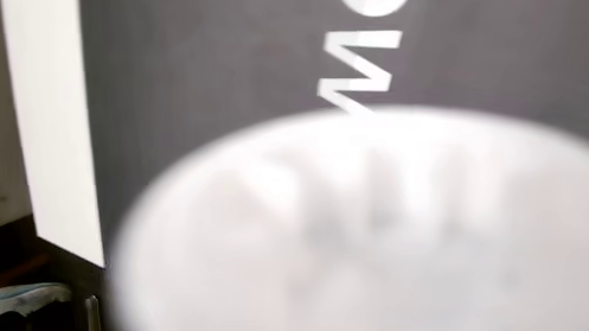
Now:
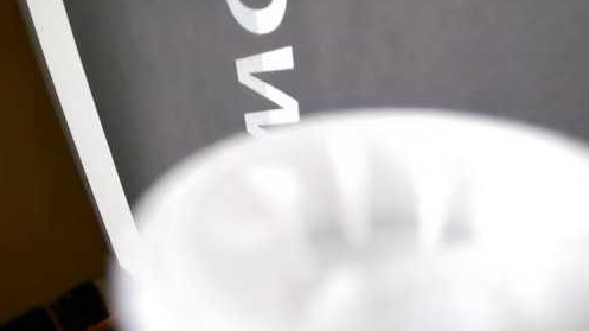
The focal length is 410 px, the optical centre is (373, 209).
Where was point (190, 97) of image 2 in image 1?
[251, 58]
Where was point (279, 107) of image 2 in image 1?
[368, 78]
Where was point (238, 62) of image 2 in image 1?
[332, 35]
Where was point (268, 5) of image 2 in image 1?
out of view
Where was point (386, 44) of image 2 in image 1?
[494, 43]
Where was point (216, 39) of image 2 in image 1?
[310, 11]
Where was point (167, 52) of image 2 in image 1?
[235, 12]
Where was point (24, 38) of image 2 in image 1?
out of view
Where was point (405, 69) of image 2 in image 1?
[505, 63]
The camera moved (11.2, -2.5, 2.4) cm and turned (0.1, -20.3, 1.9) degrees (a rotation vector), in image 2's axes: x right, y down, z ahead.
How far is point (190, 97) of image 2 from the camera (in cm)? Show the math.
In image 1: (251, 58)
Lens distortion: small
Corrected for the turn = (251, 58) rotated by (-0.1, 20.3, -1.9) degrees = (395, 67)
Shift in x = 395 - 190 = 205 px
Pixels from centre = 395 - 373 = 22 px
Depth = (focal length * move right - pixels from centre * move ahead) / shift = (410 * 11.2 - 22 * 2.4) / 205 = (4592 - 52.8) / 205 = 4539.2 / 205 = 22.1 cm
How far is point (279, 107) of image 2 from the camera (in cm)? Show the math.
In image 1: (368, 78)
Lens distortion: small
Corrected for the turn = (368, 78) rotated by (-0.1, 20.3, -1.9) degrees = (514, 69)
Shift in x = 514 - 279 = 235 px
Pixels from centre = 514 - 373 = 141 px
Depth = (focal length * move right - pixels from centre * move ahead) / shift = (410 * 11.2 - 141 * 2.4) / 235 = (4592 - 338.4) / 235 = 4253.6 / 235 = 18.1 cm
